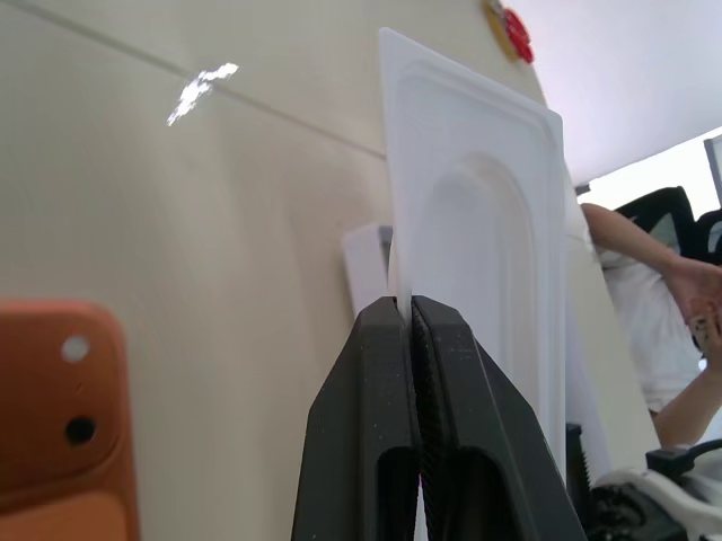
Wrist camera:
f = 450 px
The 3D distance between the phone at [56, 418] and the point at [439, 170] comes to 11.6 cm.
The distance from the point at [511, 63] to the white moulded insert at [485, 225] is 63.1 cm.
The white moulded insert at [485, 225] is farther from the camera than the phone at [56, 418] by 4.0 cm.
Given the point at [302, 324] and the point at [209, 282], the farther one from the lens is the point at [302, 324].
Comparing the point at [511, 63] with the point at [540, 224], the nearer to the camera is the point at [540, 224].
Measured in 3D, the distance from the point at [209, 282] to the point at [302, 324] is 4.5 cm.
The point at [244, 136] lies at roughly 20.0 cm from the camera.
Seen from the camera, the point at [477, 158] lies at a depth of 13.7 cm.
